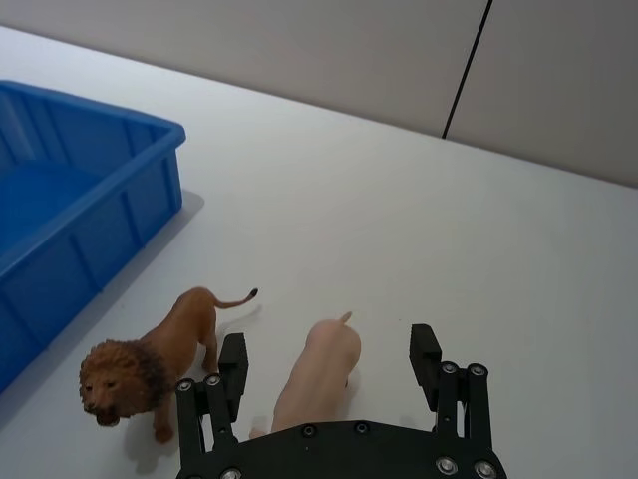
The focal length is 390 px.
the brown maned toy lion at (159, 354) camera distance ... 17.6 cm
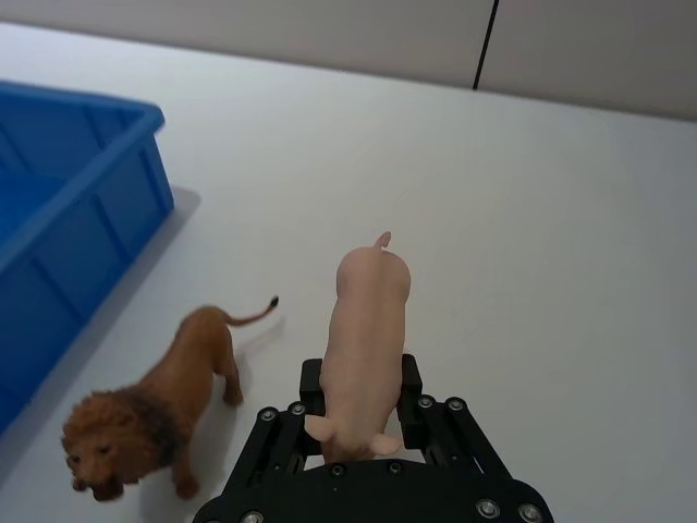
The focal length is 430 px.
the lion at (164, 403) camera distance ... 14.8 cm
